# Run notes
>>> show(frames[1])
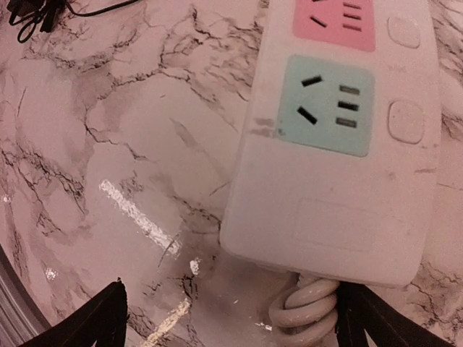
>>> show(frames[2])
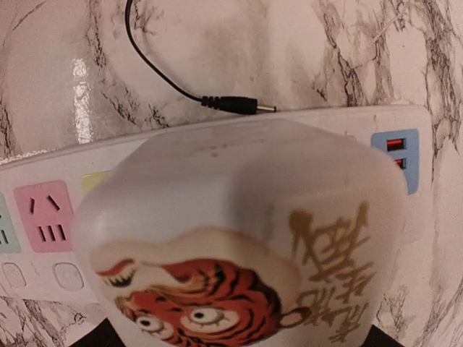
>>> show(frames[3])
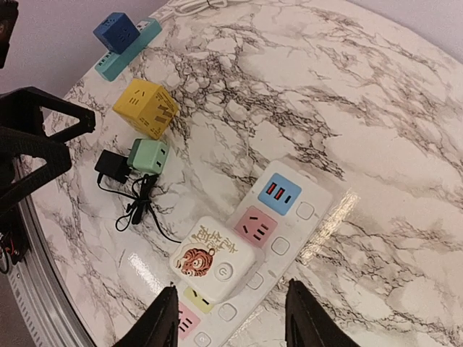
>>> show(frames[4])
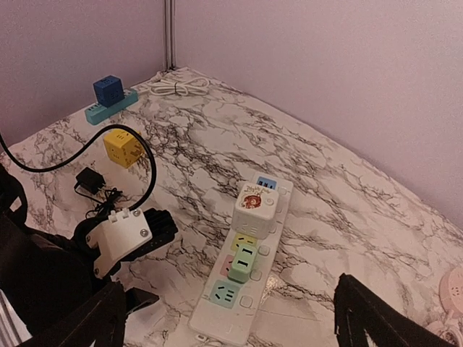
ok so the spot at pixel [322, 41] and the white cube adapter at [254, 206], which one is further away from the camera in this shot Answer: the spot at pixel [322, 41]
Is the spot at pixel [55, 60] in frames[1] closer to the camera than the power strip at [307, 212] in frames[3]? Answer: yes
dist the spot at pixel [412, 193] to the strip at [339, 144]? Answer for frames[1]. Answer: 3 centimetres
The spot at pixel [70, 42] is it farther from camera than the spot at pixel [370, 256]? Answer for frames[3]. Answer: yes
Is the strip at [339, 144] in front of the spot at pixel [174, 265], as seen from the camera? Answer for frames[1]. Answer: yes
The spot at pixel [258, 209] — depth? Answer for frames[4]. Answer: 33 centimetres
